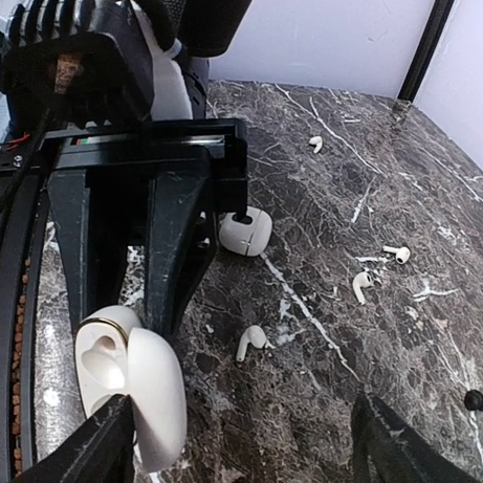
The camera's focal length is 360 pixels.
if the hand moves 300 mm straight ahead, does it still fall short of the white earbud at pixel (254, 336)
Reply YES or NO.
NO

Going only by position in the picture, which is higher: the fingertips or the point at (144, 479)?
The fingertips

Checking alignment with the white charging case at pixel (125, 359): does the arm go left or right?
Left

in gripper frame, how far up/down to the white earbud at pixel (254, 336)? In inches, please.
3.7 in down

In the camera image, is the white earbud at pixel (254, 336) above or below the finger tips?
Above

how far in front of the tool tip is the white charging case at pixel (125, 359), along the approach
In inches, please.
Roughly 0.6 in

